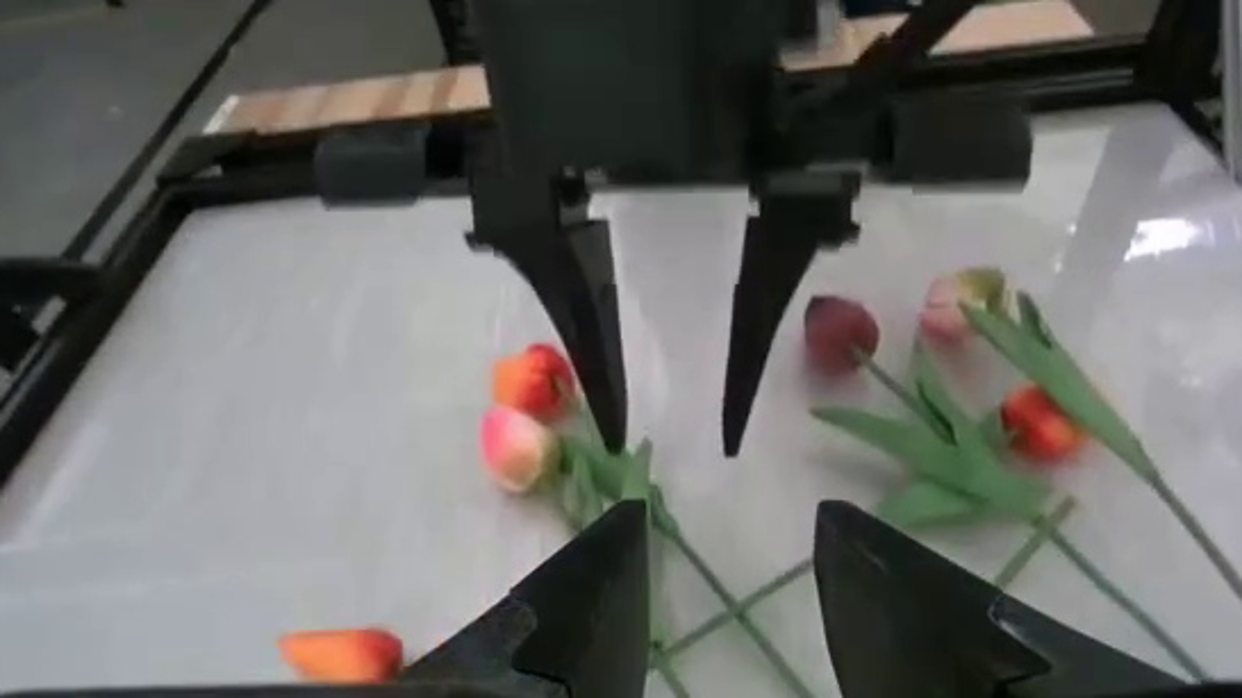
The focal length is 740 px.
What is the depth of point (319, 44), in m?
2.773
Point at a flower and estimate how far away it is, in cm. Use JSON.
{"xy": [517, 444], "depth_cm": 34.0}
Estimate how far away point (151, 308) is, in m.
0.483
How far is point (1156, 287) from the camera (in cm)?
40.0
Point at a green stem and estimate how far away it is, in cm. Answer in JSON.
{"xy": [665, 667], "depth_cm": 29.3}
